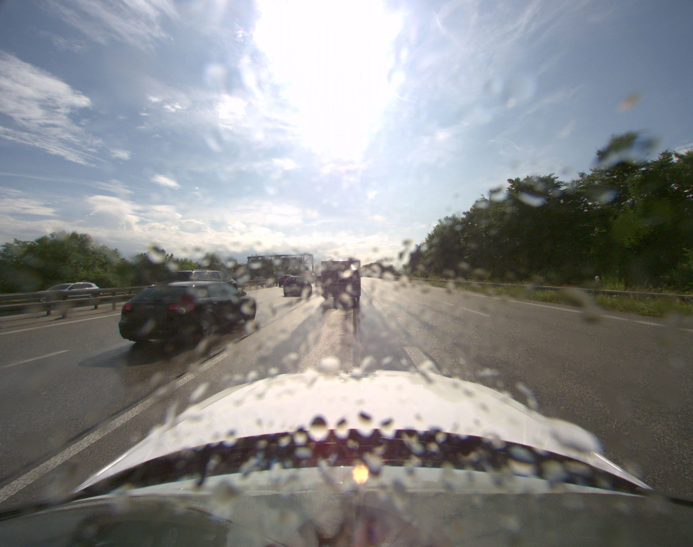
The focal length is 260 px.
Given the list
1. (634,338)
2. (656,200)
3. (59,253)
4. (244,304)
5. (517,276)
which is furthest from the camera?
(59,253)

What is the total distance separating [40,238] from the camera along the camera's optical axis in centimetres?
3106

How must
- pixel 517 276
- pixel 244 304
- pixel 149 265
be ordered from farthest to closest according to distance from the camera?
1. pixel 149 265
2. pixel 517 276
3. pixel 244 304

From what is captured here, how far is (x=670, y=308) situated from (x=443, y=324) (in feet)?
25.1

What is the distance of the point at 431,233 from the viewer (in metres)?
42.4

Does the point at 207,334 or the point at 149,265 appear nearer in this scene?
the point at 207,334

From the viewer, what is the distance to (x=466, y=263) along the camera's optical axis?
34460mm

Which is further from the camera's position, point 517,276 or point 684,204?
point 517,276

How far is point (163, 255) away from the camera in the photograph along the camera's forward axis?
5313 cm

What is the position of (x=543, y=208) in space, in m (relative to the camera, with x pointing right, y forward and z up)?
(13.78, 18.64, 4.52)

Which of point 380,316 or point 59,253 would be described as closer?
point 380,316

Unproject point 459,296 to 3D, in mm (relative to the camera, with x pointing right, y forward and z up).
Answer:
(7187, 17134, -1587)

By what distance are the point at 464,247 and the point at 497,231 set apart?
32.9 feet

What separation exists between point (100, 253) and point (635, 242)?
69799 millimetres

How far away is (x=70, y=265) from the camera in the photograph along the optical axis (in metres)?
32.5

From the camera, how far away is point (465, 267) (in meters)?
32.1

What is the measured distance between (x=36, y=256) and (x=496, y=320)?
4837cm

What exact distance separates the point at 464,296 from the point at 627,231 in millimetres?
8432

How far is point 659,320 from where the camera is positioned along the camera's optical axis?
25.9ft

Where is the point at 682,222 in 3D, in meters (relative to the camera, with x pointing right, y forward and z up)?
(18.54, 14.50, 2.75)

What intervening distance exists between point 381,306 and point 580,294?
9210mm

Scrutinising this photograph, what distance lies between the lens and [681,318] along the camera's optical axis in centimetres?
794

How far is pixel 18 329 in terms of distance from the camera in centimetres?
779
